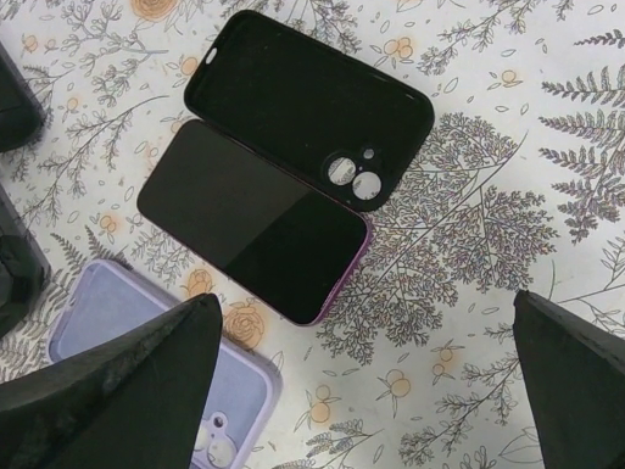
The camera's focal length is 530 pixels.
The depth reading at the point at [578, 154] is 266 millimetres.
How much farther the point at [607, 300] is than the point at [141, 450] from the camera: 147 millimetres.
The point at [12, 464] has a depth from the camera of 68 millimetres.
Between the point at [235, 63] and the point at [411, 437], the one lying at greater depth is the point at [235, 63].
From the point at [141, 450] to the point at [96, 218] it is 289 millimetres.
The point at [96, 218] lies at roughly 365 millimetres from the camera.
